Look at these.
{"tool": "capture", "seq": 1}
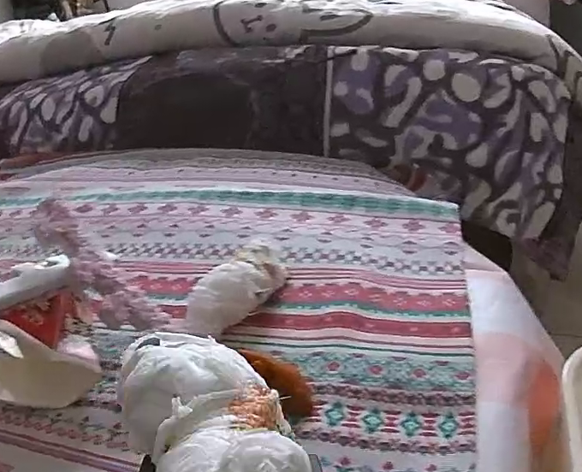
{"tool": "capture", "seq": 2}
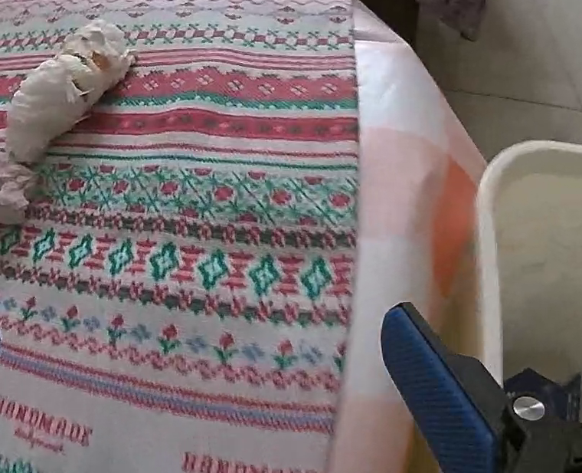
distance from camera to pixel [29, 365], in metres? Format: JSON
{"estimate_m": 0.146}

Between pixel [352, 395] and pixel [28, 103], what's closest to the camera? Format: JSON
{"estimate": "pixel [352, 395]"}

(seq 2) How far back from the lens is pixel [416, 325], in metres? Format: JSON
{"estimate_m": 0.105}

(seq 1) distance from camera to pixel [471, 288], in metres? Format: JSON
{"estimate_m": 0.322}

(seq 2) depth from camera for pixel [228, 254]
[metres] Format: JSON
{"estimate_m": 0.171}

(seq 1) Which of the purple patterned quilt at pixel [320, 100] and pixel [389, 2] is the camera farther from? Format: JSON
{"estimate": "pixel [389, 2]"}

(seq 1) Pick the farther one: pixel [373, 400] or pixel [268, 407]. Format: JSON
{"estimate": "pixel [373, 400]"}

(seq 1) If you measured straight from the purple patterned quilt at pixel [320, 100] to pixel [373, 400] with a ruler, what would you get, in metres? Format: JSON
{"estimate_m": 0.407}

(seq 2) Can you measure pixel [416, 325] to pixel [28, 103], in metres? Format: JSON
{"estimate_m": 0.185}

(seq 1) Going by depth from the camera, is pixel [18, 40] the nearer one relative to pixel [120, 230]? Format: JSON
{"estimate": false}

